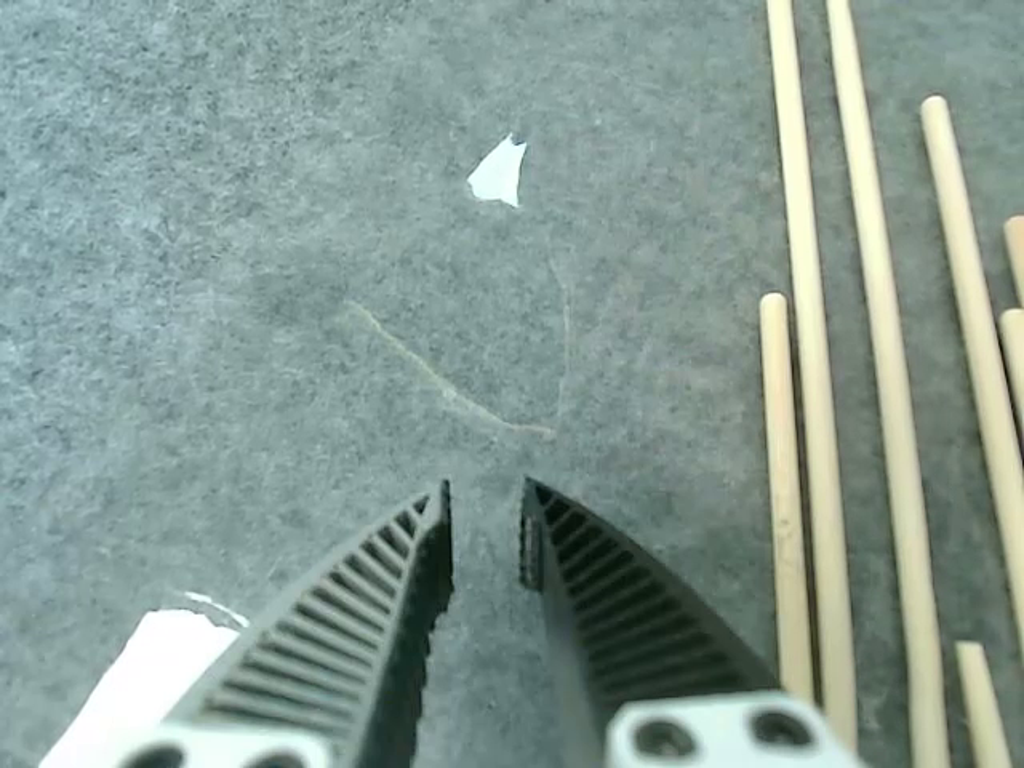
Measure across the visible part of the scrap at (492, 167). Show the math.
Physical size ≈ 1.1 cm
Edge pixels: (477, 165), (520, 171)
Size in the image = √((520 − 477)² + (171 − 165)²) = 43 px
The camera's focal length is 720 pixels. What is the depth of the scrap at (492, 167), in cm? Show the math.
Depth = focal length × physical size ÷ size in the image = 720 × 1.1 ÷ 43 = 18.4 cm
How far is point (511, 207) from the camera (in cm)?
17.6
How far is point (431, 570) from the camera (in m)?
0.110
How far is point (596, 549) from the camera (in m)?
0.112
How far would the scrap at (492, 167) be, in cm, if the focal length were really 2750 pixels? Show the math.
Depth = focal length × physical size ÷ size in the image = 2750 × 1.1 ÷ 43 = 70.3 cm
